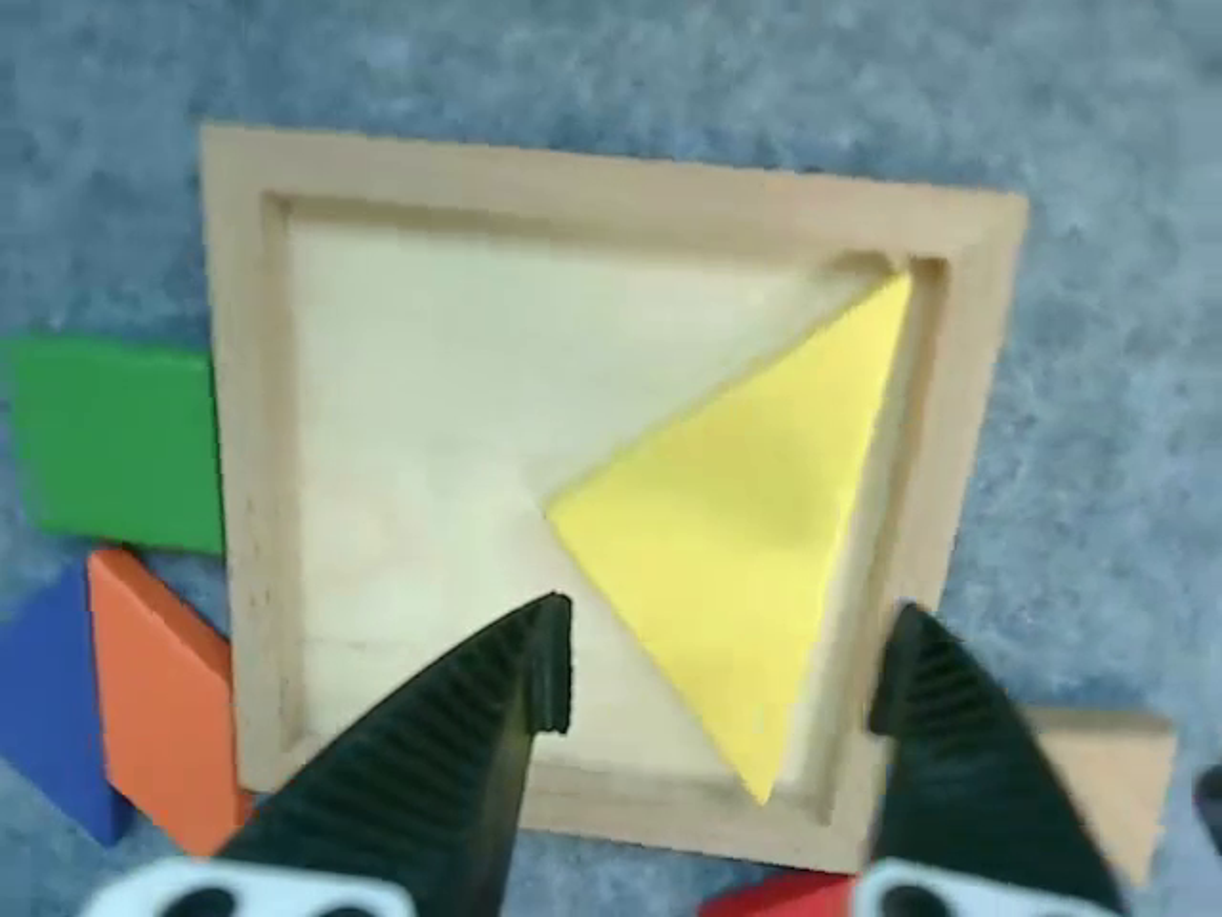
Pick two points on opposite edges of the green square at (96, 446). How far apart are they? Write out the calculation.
Physical span ≈ 3.5 cm
Edges: (14, 446), (218, 446)
Span in the image = 218 - 14 = 204 px
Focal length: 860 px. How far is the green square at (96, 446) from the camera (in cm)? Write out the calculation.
Distance = focal length · physical span / span in the image = 860 · 3.5 / 204 = 14.8 cm
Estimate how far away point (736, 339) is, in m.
0.137
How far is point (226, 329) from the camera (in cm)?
13.6
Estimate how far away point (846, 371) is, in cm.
13.1
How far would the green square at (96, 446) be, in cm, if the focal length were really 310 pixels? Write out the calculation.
Distance = focal length · physical span / span in the image = 310 · 3.5 / 204 = 5.3 cm
